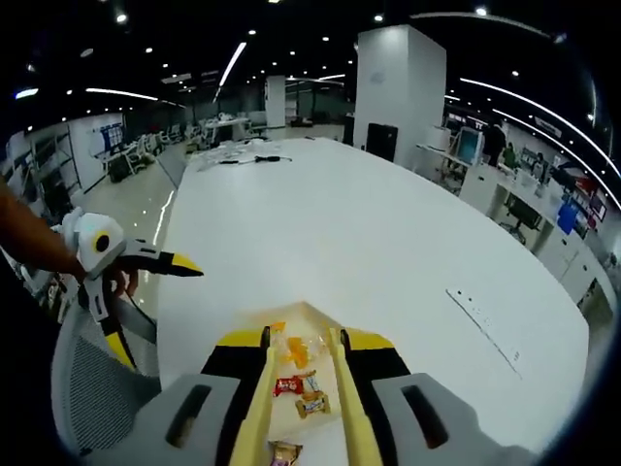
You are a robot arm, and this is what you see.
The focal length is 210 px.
<question>From where this photo was taken, how far away is pixel [212, 316]?</question>
<answer>324 millimetres.</answer>
<question>Is the plate located at [309, 320] less than 200 millimetres away from where the picture was taken?</question>
<answer>No.</answer>
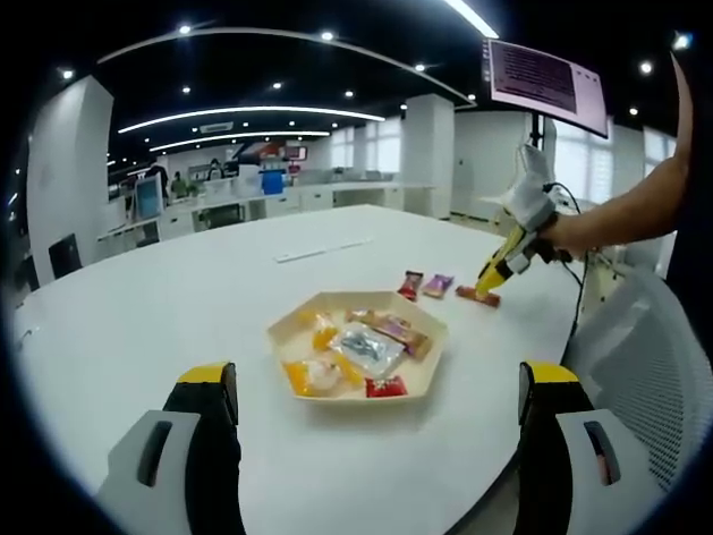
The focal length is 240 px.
<question>From where this photo was taken, how far away is pixel [425, 161]?</question>
<answer>3954 millimetres.</answer>
<question>Is the pale hexagonal tray located at [438, 334] less than 200 millimetres away from where the picture was taken?</question>
<answer>No.</answer>
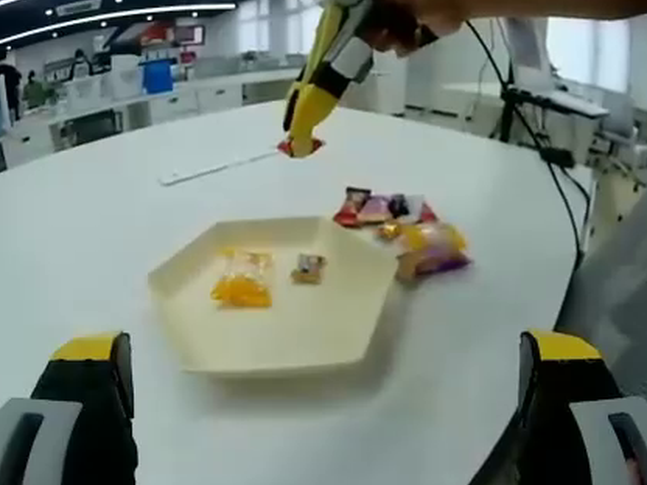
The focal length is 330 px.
<question>From where this photo was taken, how far away is the cream hexagonal tray located at [336, 333]?</question>
<answer>257 millimetres.</answer>
<question>Is pixel [440, 55] less than 9000 millimetres away from where the picture was taken?</question>
<answer>Yes.</answer>
